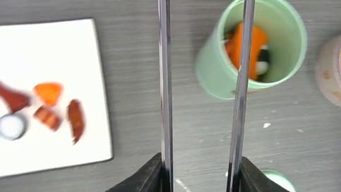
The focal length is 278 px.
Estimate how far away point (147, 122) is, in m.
0.440
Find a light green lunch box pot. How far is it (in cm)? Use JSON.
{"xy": [214, 64], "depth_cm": 34.8}
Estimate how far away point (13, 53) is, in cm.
39.2
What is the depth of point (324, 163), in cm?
49.9
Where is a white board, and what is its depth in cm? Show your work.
Position in the image: (41, 51)
Endpoints: (35, 23), (45, 169)
Span in pixels = √((45 - 35)² + (169 - 23)²) = 146 px
Real span ≈ 21.1 cm
Distance from the camera = focal length · real span / span in pixels = 278 · 21.1 / 146 = 40.2 cm
